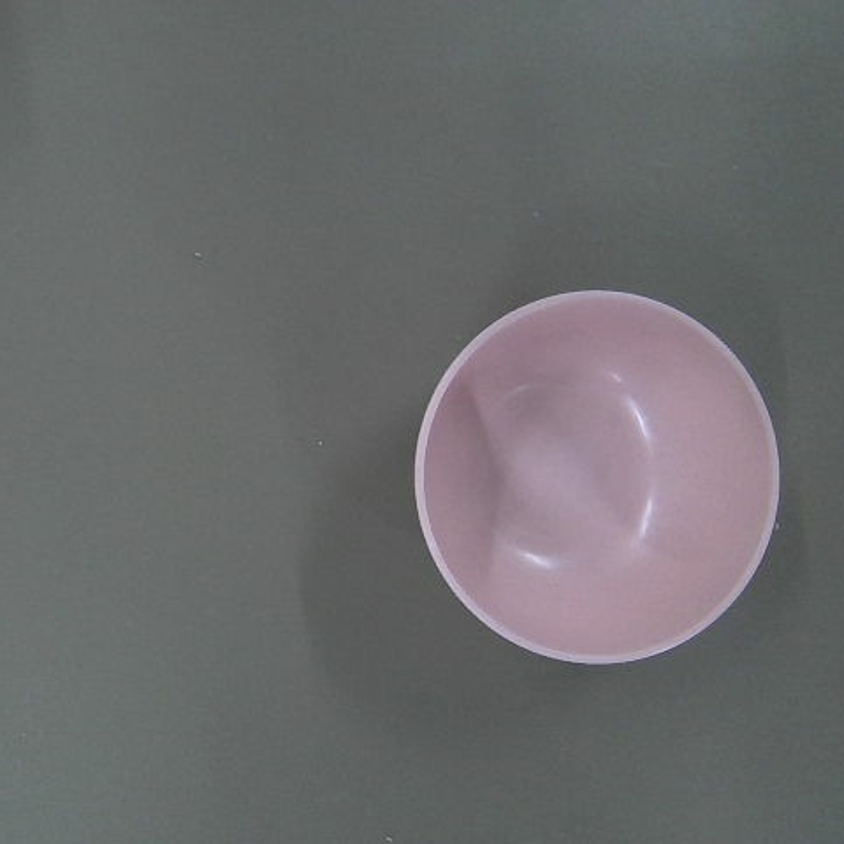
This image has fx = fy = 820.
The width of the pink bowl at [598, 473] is 0.13m.
